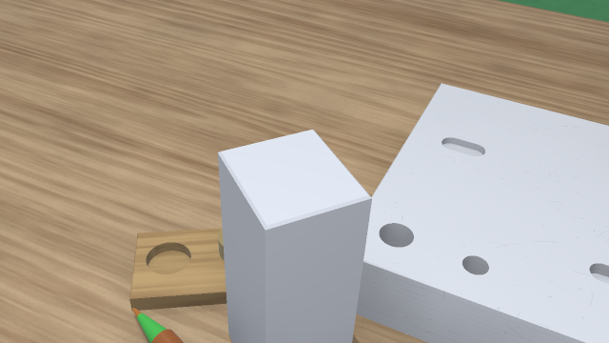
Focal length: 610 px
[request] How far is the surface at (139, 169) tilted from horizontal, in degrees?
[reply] 0
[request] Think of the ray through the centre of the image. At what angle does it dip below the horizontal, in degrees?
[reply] 38
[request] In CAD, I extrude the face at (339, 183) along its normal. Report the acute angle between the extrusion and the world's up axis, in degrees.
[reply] 0
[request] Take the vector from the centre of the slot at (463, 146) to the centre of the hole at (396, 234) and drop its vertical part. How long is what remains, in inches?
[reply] 3
